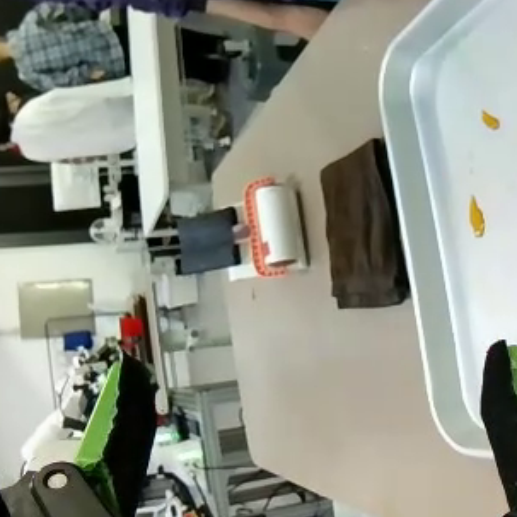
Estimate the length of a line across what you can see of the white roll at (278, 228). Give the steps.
Physical size ≈ 10.4 cm
Edge pixels: (274, 187), (282, 265)
Size in pixels = √((282 - 274)² + (265 - 187)²) = 78 px
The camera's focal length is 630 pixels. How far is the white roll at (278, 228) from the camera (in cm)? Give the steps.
Distance from the camera = focal length × physical size / size in pixels = 630 × 10.4 / 78 = 84.0 cm
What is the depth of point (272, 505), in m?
2.294
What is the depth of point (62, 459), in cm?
10.2
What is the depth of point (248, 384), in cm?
113.1
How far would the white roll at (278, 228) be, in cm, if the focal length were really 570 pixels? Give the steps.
Distance from the camera = focal length × physical size / size in pixels = 570 × 10.4 / 78 = 76.0 cm
